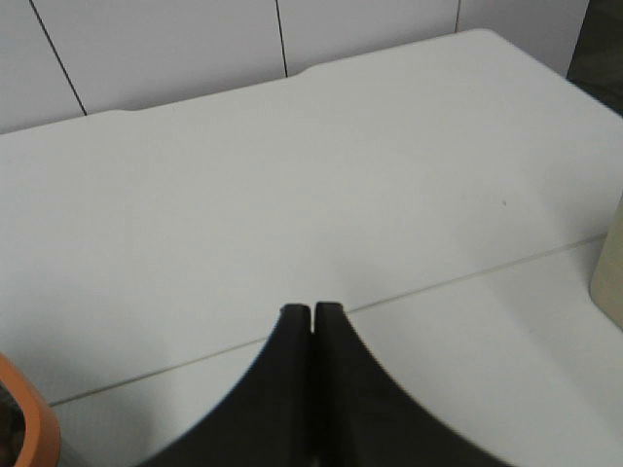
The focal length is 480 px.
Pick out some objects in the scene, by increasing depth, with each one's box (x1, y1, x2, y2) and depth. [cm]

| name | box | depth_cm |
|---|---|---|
| orange bowl | [0, 354, 60, 467] | 27.9 |
| beige container | [591, 198, 623, 328] | 49.3 |

